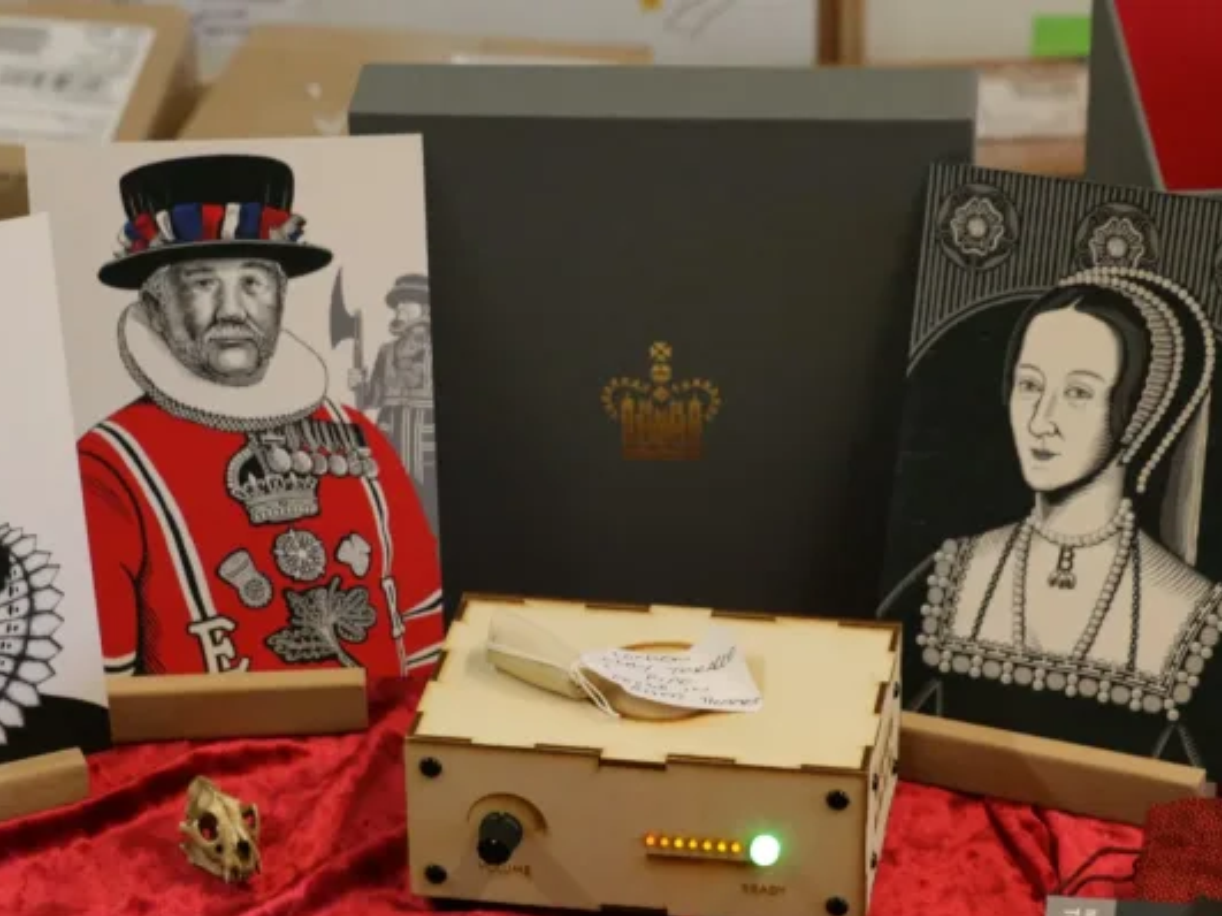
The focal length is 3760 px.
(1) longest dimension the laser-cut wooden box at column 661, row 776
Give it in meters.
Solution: Approximately 0.16 meters.
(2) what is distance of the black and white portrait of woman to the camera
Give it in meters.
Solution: Close to 1.29 meters.
